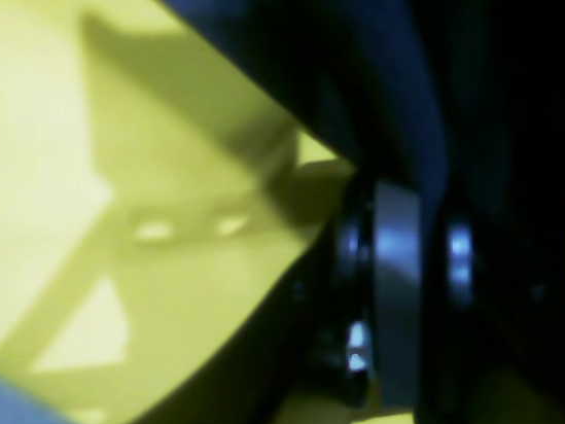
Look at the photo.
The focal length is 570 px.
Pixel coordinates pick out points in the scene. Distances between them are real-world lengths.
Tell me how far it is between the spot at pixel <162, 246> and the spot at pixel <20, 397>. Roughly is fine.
0.05 m

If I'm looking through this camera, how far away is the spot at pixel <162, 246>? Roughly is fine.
0.14 m

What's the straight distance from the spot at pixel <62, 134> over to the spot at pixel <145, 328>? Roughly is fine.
0.05 m

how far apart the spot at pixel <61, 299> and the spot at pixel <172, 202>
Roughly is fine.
0.03 m

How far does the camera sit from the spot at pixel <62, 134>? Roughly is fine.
0.12 m

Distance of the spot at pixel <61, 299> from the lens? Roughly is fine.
0.14 m

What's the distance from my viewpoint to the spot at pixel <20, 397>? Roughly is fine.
0.15 m

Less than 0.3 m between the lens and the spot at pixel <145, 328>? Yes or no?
yes

